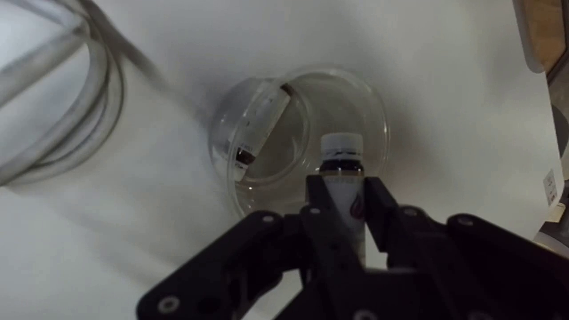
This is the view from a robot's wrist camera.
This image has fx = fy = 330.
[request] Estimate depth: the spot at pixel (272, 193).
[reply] ~27.5 centimetres
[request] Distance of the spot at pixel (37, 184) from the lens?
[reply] ~19.1 centimetres
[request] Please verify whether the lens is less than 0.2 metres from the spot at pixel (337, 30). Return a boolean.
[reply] false
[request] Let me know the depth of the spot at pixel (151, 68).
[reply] ~20.4 centimetres
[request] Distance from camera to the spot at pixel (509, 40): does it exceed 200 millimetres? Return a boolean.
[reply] true
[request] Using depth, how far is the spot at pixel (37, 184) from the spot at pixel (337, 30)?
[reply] ~23.9 centimetres
